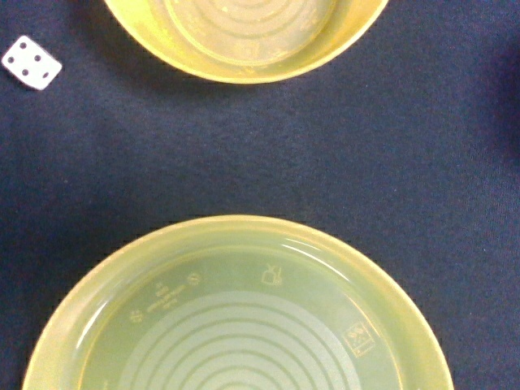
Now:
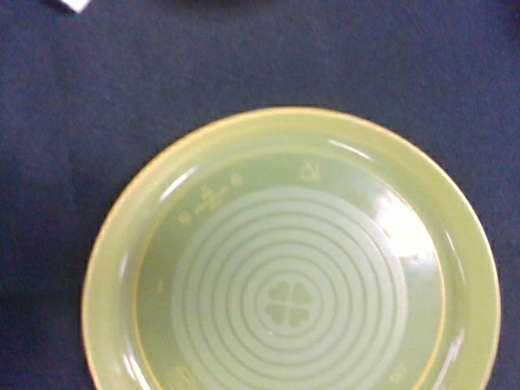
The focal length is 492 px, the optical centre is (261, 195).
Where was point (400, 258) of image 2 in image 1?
[360, 377]
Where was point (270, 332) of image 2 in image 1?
out of view
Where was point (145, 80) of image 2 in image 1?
[106, 166]
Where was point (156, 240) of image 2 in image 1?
[101, 337]
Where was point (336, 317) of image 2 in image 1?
out of view
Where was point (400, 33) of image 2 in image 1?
[376, 138]
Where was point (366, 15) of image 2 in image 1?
[342, 117]
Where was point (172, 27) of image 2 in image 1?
[139, 113]
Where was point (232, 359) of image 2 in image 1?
out of view
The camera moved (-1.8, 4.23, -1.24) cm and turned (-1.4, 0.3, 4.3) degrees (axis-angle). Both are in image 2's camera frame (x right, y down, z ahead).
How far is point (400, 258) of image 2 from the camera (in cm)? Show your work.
Match in image 1: (360, 377)
Lens distortion: small
Corrected for the turn = (360, 377) rotated by (1.4, -0.3, -4.3) degrees = (369, 356)
Shift in y = 356 − 258 = 98 px
Pixels from centre = 356 − 195 = 161 px
Depth = (focal length × move down − pixels from centre × move ahead) / shift = (492 × 4.23 − 161 × (-1.24)) / 98 = (2081.16 − (-199.64)) / 98 = 2280.8 / 98 = 23.3 cm
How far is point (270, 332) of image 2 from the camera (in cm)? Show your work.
Match in image 1: out of view, so can't triangulate
Estimated depth ≈ 24.0 cm
